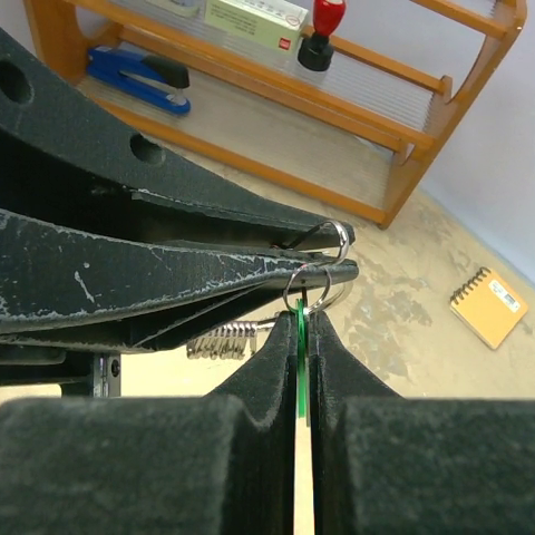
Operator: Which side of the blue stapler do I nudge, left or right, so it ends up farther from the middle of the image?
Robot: Right.
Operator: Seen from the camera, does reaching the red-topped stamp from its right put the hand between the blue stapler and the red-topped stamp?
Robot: No.
